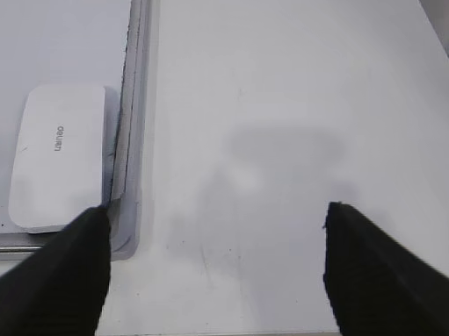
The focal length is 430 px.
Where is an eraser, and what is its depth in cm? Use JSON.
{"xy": [59, 155], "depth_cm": 31.0}
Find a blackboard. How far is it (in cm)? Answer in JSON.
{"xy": [26, 17], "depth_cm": 44.8}
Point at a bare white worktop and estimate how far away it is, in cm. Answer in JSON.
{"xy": [288, 79], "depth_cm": 42.7}
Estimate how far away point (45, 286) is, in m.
0.078
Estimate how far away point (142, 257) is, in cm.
31.2
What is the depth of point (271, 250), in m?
0.321
